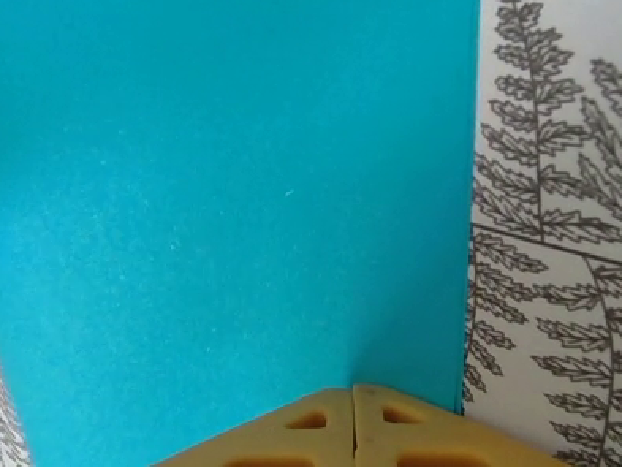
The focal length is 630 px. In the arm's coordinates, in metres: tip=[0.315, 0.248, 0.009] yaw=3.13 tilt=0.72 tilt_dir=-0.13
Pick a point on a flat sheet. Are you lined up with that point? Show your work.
Flat sheet: pixel (195, 97)
Spot straight below the gripper: (361, 415)
Error right in the picture ≈ -0.030 m
Error up in the picture ≈ 0.045 m
Picture right, in the arm's axes = (cos(yaw), sin(yaw)) = (cos(3.13), sin(3.13)) = (-1.000, 0.012)
Picture up, in the arm's axes = (-sin(yaw), cos(yaw)) = (-0.012, -1.000)
Move = error right × picture right + error up × picture up = -0.030 × (-1.000, 0.012) + 0.045 × (-0.012, -1.000) = (0.029, -0.045) m
New position = tip + move = (0.315, 0.248) + (0.029, -0.045) = (0.344, 0.203) m
Length of the move = √(0.029² + (-0.045)²) = 0.054 m
Lined up (within 0.02 m)? 0.054 ≥ 0.02, so no
